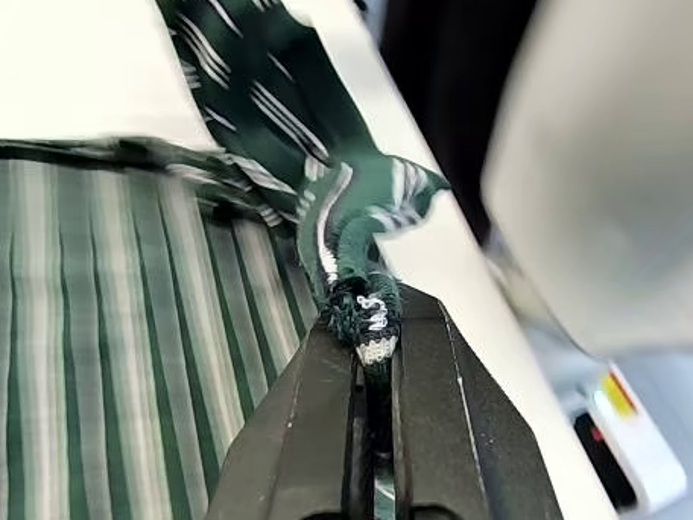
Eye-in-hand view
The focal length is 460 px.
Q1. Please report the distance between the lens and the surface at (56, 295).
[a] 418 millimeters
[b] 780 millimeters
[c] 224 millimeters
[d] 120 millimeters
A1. [c]

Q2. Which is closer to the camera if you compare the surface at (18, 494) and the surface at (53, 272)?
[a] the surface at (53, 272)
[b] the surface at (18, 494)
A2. [b]

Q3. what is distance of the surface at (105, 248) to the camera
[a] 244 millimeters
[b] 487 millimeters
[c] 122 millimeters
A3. [a]

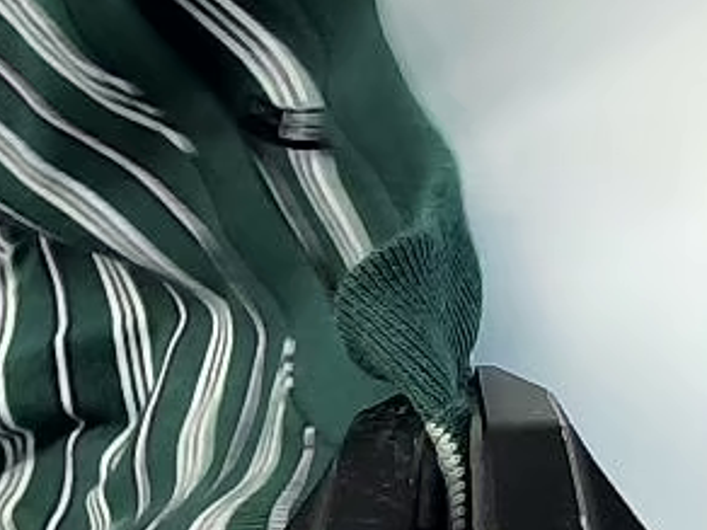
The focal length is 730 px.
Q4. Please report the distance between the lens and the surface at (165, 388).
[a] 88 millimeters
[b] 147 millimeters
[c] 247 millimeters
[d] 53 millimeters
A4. [b]

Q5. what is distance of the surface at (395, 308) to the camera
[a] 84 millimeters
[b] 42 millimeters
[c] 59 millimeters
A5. [a]

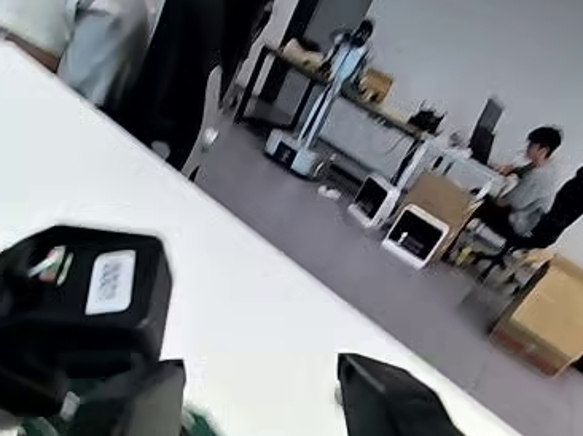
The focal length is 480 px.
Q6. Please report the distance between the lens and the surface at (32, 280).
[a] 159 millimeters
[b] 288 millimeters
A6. [a]

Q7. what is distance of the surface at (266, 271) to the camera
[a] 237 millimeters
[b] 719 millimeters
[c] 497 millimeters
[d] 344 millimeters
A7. [c]

